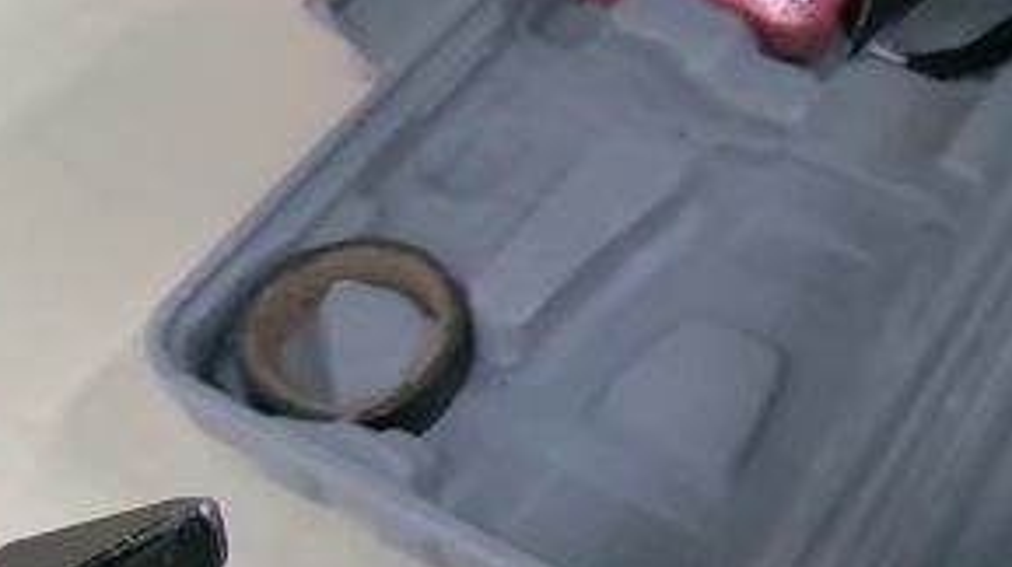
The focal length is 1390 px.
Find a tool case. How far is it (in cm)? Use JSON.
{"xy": [852, 337], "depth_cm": 25.2}
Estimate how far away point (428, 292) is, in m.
0.254
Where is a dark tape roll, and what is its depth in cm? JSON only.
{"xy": [281, 299], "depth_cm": 25.4}
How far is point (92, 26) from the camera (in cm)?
31.8
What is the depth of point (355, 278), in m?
0.259
